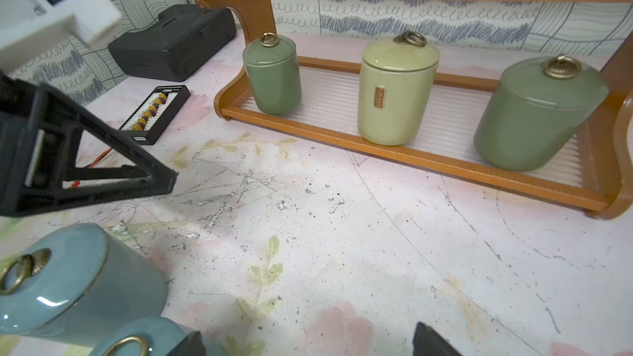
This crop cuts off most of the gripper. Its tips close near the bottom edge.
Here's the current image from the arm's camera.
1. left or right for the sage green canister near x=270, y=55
left
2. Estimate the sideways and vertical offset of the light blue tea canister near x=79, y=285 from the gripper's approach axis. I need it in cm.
left by 15.8 cm, down by 3.0 cm
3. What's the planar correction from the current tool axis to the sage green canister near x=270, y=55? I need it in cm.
left by 5.1 cm, up by 11.4 cm
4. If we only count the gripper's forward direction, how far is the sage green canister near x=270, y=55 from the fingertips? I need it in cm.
approximately 29.0 cm
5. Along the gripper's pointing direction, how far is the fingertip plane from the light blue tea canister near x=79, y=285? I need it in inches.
approximately 2.3 in
